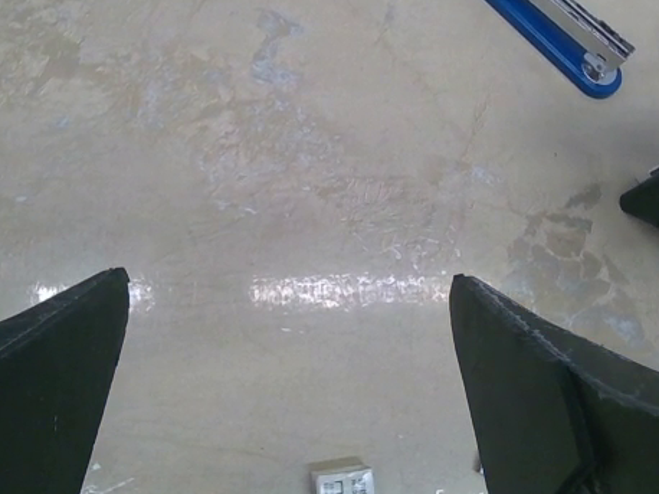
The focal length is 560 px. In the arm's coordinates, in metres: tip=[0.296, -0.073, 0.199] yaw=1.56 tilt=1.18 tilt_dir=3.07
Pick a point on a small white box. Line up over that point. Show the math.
Small white box: pixel (344, 483)
Where the gripper would land: (255, 339)
Error right in the image ~ 0.048 m
Error up in the image ~ -0.074 m
Image right, in the arm's axes = (cos(yaw), sin(yaw)) = (cos(1.56), sin(1.56)) = (0.011, 1.000)
Image up, in the arm's axes = (-sin(yaw), cos(yaw)) = (-1.000, 0.011)
Move = error right * image right + error up * image up = 0.048 * (0.011, 1.000) + (-0.074) * (-1.000, 0.011) = (0.075, 0.047) m
Target = tip + move = (0.296, -0.073) + (0.075, 0.047) = (0.371, -0.026) m
Distance to move = sqrt(0.075**2 + 0.047**2) = 0.089 m
Lined up before moving (within 0.02 m)? 0.089 >= 0.02, so no
